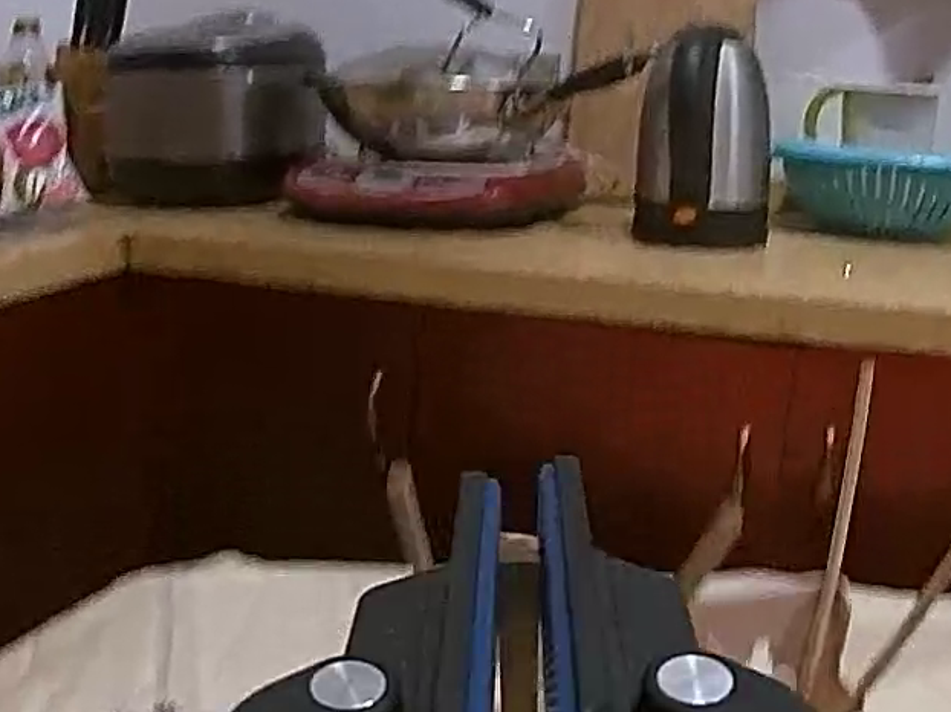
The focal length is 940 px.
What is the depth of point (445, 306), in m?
0.883
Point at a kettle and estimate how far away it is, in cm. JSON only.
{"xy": [708, 115], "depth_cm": 92.5}
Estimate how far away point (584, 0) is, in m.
1.339
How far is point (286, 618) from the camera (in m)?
0.624
